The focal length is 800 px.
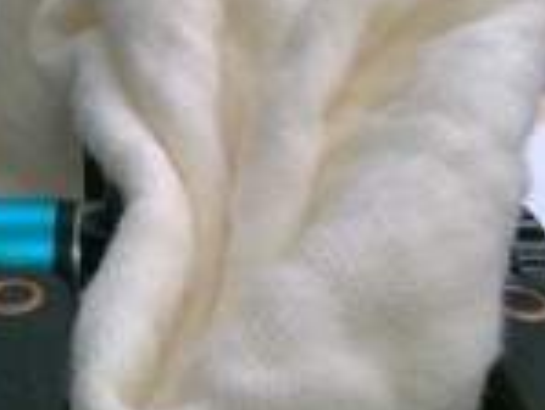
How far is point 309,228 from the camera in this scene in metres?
0.072

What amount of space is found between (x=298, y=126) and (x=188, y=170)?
0.012 meters

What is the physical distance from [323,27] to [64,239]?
3.6 cm

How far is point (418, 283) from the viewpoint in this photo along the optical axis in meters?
0.068

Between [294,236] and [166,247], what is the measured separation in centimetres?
1.2

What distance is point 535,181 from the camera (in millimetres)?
696

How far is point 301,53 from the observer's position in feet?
0.265

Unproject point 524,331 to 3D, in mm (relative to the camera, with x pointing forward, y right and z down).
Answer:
(77, 22, 11)

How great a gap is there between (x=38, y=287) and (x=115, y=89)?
0.023m

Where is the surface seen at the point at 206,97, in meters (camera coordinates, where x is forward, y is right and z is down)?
(0.084, -0.007, -0.011)

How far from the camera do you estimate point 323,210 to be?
72mm

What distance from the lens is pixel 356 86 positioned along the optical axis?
82mm

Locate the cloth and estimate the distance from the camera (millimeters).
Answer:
(298, 115), 78 millimeters

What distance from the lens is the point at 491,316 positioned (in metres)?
0.072

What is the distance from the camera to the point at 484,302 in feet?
0.234
